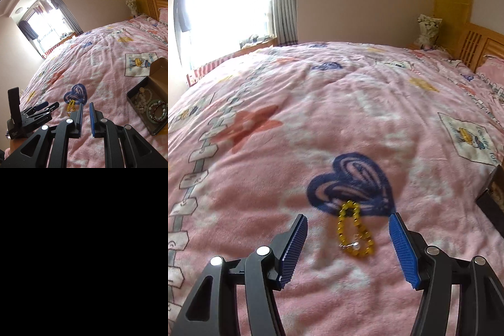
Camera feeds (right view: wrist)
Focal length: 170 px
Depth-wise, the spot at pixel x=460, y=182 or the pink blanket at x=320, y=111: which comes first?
The spot at pixel x=460, y=182 is nearer the lens.

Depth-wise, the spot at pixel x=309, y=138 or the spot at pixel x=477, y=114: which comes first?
The spot at pixel x=309, y=138 is nearer the lens.

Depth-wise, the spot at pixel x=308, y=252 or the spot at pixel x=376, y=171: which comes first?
The spot at pixel x=308, y=252 is nearer the lens.

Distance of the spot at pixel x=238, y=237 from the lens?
Estimated at 18.3cm.

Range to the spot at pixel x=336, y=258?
I'd estimate 17.9cm.

